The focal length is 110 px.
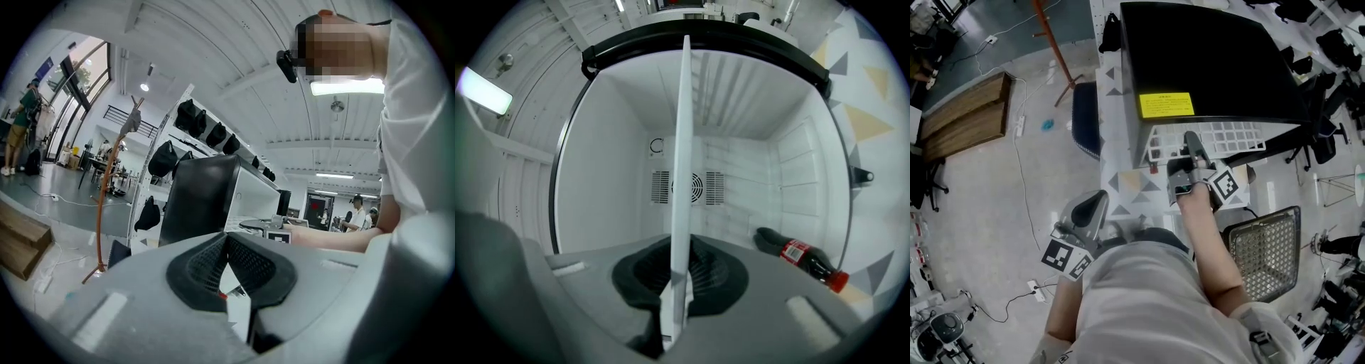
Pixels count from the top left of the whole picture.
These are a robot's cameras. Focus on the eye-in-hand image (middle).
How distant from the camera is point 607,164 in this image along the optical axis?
172 millimetres

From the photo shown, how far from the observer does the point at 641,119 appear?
24.4 cm

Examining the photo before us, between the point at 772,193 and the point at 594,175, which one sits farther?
the point at 772,193

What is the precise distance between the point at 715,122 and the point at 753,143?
5.45 inches

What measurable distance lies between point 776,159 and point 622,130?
39.0 centimetres

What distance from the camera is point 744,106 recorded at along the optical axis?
0.19 meters

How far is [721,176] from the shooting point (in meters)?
0.28

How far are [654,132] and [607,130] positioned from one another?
163mm

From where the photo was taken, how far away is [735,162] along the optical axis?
0.915 feet

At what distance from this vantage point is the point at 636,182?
0.903 ft

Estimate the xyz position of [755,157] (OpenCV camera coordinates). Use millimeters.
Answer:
(213, -69, 274)

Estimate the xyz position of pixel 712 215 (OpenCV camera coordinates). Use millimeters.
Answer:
(75, 91, 266)

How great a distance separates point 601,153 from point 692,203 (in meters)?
0.23

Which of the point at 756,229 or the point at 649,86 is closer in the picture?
the point at 649,86

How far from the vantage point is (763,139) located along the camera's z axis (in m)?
0.27

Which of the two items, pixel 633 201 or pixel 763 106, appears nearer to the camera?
pixel 763 106

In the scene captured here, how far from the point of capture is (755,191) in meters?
0.26
